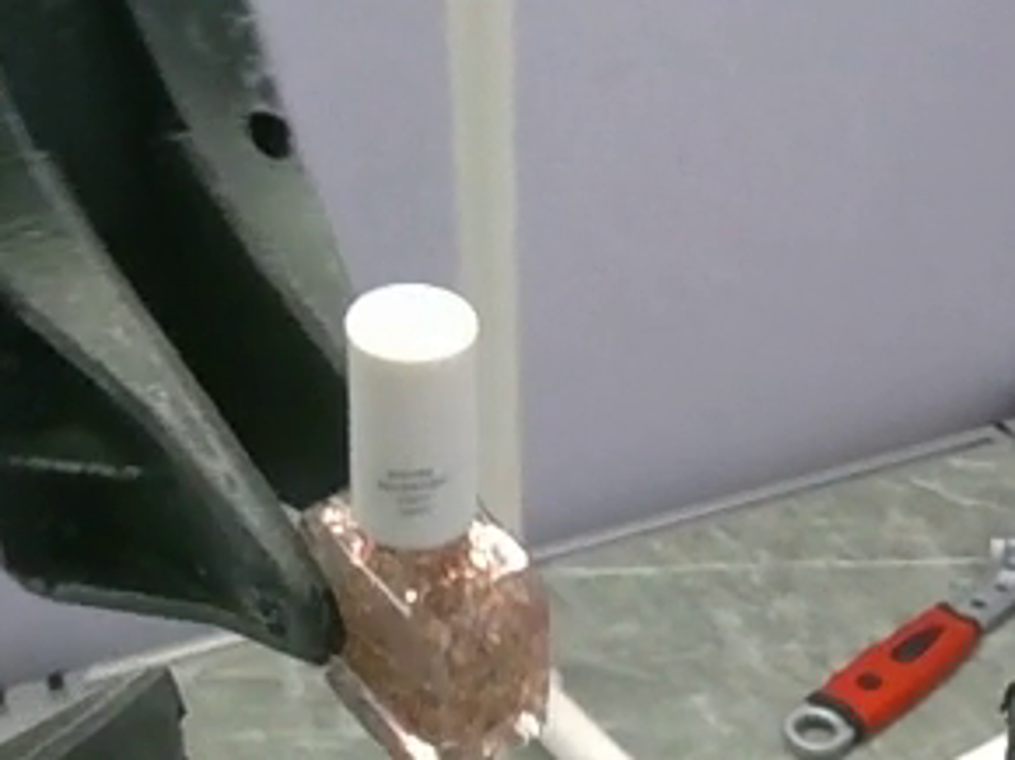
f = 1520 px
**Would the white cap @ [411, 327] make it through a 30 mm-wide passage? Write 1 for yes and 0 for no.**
1

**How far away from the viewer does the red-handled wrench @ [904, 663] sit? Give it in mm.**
roughly 761 mm

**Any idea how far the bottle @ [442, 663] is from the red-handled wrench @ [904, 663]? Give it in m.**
roughly 0.59 m

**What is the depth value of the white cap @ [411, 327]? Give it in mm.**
roughly 179 mm

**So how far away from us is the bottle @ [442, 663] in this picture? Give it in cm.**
roughly 20 cm

